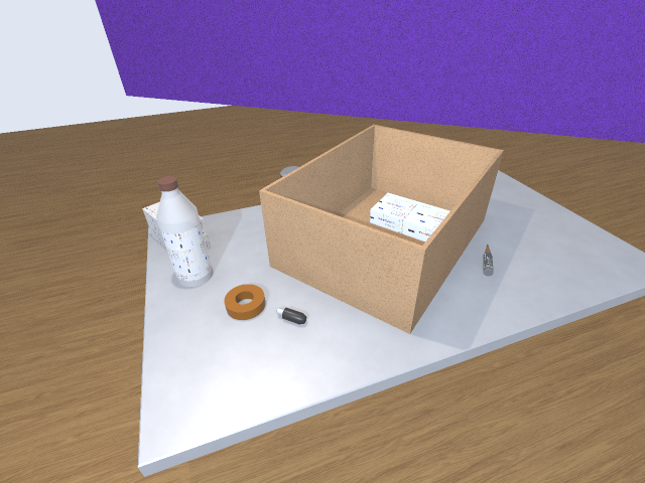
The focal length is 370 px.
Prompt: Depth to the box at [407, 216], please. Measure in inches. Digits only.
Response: 31.0

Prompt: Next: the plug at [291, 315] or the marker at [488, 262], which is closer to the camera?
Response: plug

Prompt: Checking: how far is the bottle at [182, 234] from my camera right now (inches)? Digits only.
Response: 24.3

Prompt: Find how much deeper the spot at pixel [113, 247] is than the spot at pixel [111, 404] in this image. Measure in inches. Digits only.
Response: 33.1

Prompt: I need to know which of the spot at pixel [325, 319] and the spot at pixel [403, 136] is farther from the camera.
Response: spot at pixel [403, 136]

